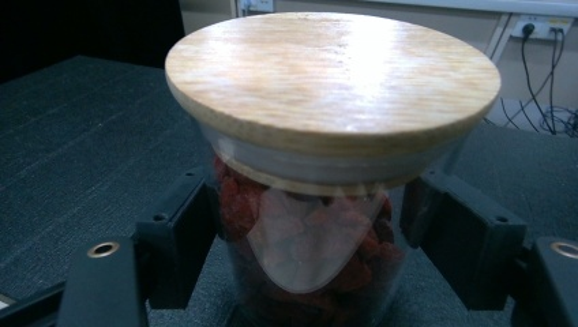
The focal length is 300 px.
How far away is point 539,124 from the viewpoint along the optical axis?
1324 mm

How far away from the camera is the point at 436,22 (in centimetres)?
126.1

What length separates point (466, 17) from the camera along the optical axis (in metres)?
1.224

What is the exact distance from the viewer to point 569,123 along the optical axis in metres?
1.251

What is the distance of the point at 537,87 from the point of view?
1290 mm

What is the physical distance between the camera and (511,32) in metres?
1.213

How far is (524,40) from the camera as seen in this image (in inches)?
47.82

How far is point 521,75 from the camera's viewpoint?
1.283 meters

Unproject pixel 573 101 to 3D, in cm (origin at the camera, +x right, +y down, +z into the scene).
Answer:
(123.9, -26.8, 128.3)
